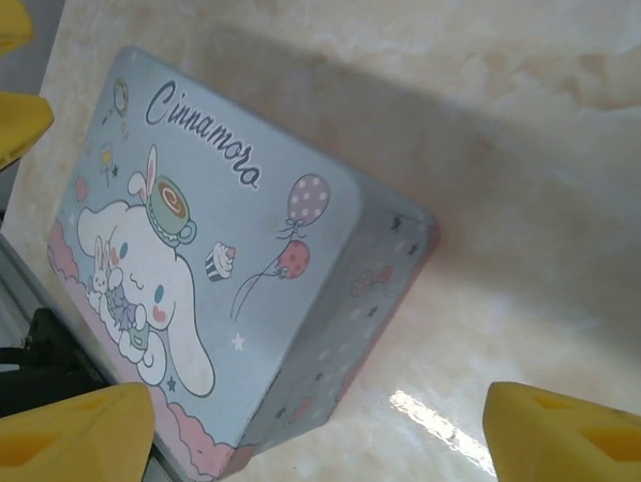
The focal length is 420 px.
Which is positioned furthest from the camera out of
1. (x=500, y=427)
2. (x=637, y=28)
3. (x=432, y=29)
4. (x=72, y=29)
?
(x=72, y=29)

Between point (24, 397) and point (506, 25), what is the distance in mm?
369

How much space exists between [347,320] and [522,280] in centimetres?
7.1

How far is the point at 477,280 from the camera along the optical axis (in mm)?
176

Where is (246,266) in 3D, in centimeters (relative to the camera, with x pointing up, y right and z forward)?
(-0.9, -2.6, 14.9)

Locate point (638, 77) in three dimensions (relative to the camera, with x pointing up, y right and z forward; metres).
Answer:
(0.058, 0.114, 0.151)

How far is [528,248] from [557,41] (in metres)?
0.083

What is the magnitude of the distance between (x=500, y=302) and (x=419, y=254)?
3.7 centimetres

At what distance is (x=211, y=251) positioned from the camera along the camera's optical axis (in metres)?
0.160

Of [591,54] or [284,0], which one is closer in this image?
[591,54]

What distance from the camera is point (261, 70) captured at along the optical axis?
0.854 feet

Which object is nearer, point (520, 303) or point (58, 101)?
point (520, 303)

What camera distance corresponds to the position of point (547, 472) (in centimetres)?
7.0

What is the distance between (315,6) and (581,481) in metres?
0.249

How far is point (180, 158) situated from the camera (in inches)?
6.86

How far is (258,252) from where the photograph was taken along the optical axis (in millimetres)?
147

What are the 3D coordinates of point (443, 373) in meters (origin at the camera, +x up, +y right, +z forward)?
(-0.057, 0.053, 0.180)

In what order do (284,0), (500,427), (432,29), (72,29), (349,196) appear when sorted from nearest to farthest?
1. (500,427)
2. (349,196)
3. (432,29)
4. (284,0)
5. (72,29)

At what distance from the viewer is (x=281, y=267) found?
14.1 centimetres

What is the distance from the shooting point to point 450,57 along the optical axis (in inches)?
7.53

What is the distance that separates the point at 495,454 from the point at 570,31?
0.160 meters

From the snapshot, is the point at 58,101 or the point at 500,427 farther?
the point at 58,101

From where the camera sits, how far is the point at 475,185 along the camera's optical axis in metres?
0.180
